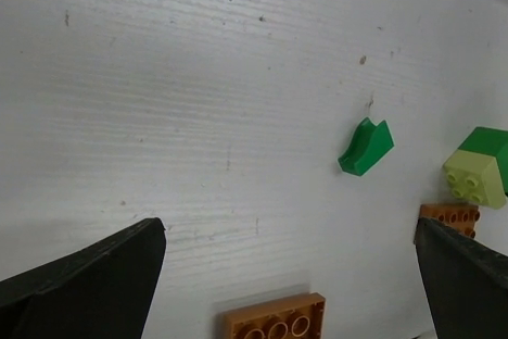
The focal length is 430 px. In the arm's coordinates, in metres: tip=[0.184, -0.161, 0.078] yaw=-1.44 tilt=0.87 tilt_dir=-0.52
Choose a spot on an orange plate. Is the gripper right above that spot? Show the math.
Orange plate: pixel (274, 329)
Where the gripper would land: (204, 186)
Error right in the image ≈ 0.037 m
Error up in the image ≈ -0.091 m
Image right, in the arm's axes = (cos(yaw), sin(yaw)) = (cos(-1.44), sin(-1.44)) = (0.130, -0.991)
Image up, in the arm's axes = (-sin(yaw), cos(yaw)) = (0.991, 0.130)
Move = error right · image right + error up · image up = 0.037 · (0.130, -0.991) + (-0.091) · (0.991, 0.130) = (-0.085, -0.048) m
Goal = tip + move = (0.184, -0.161) + (-0.085, -0.048) = (0.099, -0.209) m
Length of the move = √((-0.085)² + (-0.048)²) = 0.098 m
Lined up (within 0.02 m)? 0.098 ≥ 0.02, so no
